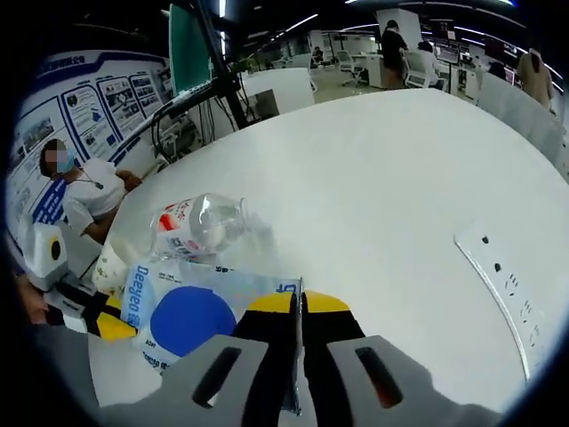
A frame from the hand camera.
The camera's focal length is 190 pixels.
Camera distance of pixel [271, 148]? Use centimeters. Answer in JSON.
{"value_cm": 32.1}
Camera distance of pixel [305, 175]? Use centimeters. Answer in JSON.
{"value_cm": 24.4}
Camera distance of pixel [158, 90]? Use centimeters. Answer in JSON.
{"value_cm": 288.8}
Camera distance of pixel [300, 256]? Use centimeters. Answer in JSON.
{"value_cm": 16.4}
Camera distance of pixel [338, 108]? Use centimeters. Answer in JSON.
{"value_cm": 40.7}
Camera distance of pixel [147, 144]? Use centimeters. Answer in JSON.
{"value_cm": 145.1}
Could you estimate how far pixel [413, 281] is from the camera? Use centimeters. Answer in JSON.
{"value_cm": 12.1}
